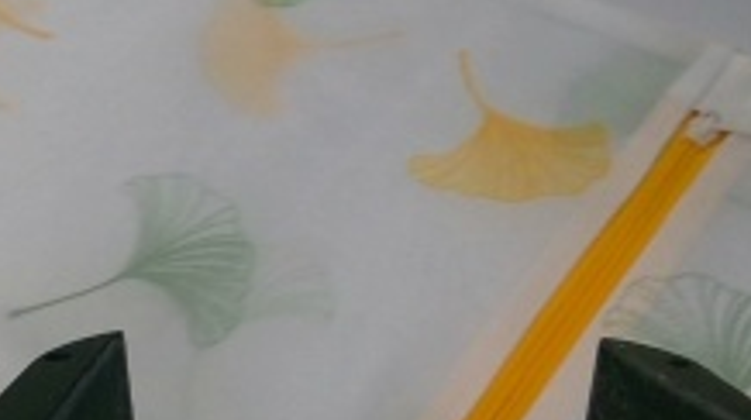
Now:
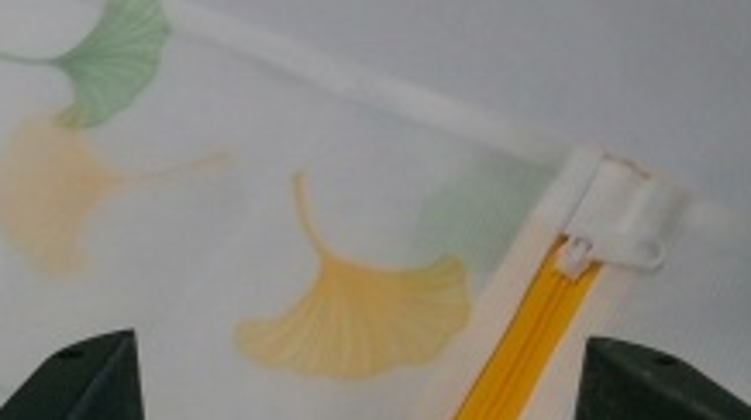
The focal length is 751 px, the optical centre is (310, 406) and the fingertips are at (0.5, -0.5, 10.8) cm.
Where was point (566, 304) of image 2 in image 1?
[693, 166]
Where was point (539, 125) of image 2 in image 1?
[680, 26]
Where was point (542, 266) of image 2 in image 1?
[674, 134]
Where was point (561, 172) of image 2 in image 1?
[694, 64]
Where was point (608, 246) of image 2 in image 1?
[735, 119]
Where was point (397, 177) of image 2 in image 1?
[550, 59]
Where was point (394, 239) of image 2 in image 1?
[547, 102]
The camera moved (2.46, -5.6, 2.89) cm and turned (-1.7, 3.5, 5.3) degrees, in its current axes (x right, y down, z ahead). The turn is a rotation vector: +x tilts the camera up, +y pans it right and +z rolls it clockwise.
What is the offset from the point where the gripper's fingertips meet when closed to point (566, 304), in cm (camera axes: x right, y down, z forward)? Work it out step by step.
In image 1: (693, 166)
Lens distortion: small
With the camera's turn undone = (693, 166) rotated by (1.7, -3.5, -5.3) degrees = (616, 116)
Disparity in y = 116 − 304 = -188 px
Pixels from centre = 116 − 406 = -290 px
Depth = (focal length × move down − pixels from centre × move ahead) ÷ disparity = (751 × (-5.6) − (-290) × 2.89) ÷ (-188) = (-4205.6 − (-838.1)) ÷ (-188) = -3367.5 ÷ (-188) = 17.9 cm
Right of the camera = (x − centre x) × depth ÷ focal length = (566 − 310) × 17.9 ÷ 751 = 6.1 cm
Down from the camera = (y − centre y) × depth ÷ focal length = (304 − 406) × 17.9 ÷ 751 = -2.4 cm
Offset = (right, down, depth) − fingertips = (6.1, -2.4, 17.9) − (0.5, -0.5, 10.8) = (5.6, -1.9, 7.1) cm
Between the fingers? no
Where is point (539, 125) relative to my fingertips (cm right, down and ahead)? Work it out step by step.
In image 1: (680, 26)
Lens distortion: small
With the camera's turn undone = (680, 26) rotated by (1.7, -3.5, -5.3) degrees = (593, -22)
Disparity in y = -22 − 125 = -147 px
Pixels from centre = -22 − 406 = -428 px
Depth = (focal length × move down − pixels from centre × move ahead) ÷ disparity = (751 × (-5.6) − (-428) × 2.89) ÷ (-147) = (-4205.6 − (-1236.92)) ÷ (-147) = -2968.68 ÷ (-147) = 20.2 cm
Right of the camera = (x − centre x) × depth ÷ focal length = (539 − 310) × 20.2 ÷ 751 = 6.2 cm
Down from the camera = (y − centre y) × depth ÷ focal length = (125 − 406) × 20.2 ÷ 751 = -7.6 cm
Offset = (right, down, depth) − fingertips = (6.2, -7.6, 20.2) − (0.5, -0.5, 10.8) = (5.7, -7.1, 9.4) cm
Between the fingers? no
